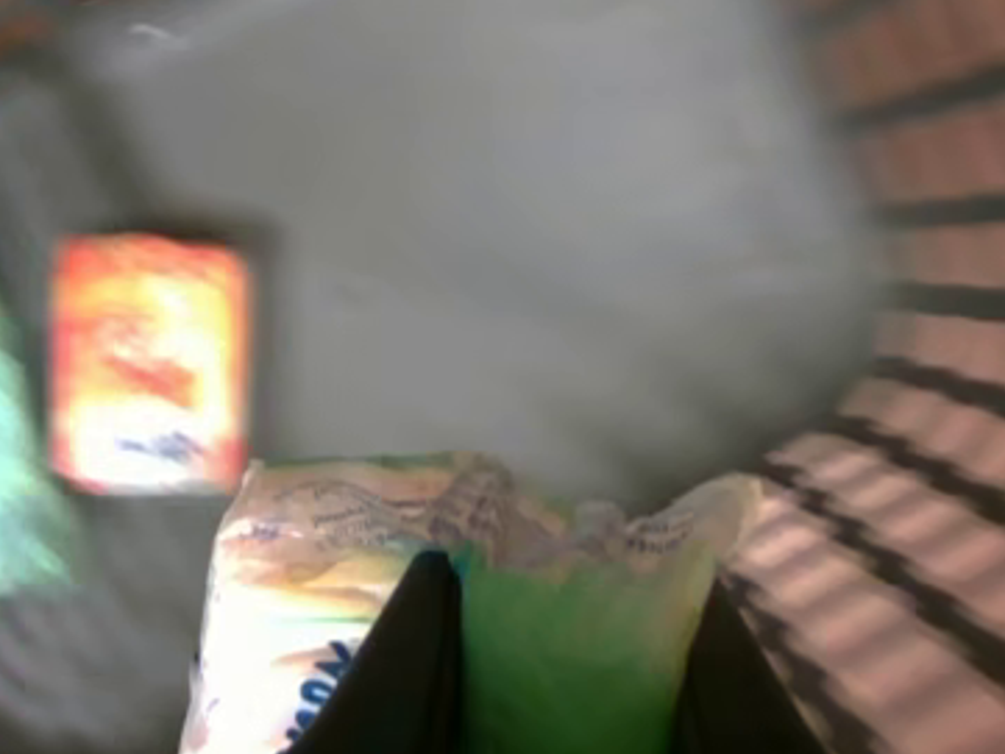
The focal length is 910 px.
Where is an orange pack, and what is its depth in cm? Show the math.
Location: (148, 287)
Endpoints: (148, 237), (148, 488)
Size in the image = 488 - 237 = 251 px
Actual size: about 7.8 cm
Distance = focal length * actual size / size in the image = 910 * 7.8 / 251 = 28.3 cm
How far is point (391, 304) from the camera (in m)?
0.306
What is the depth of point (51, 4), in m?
0.260
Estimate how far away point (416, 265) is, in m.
0.306
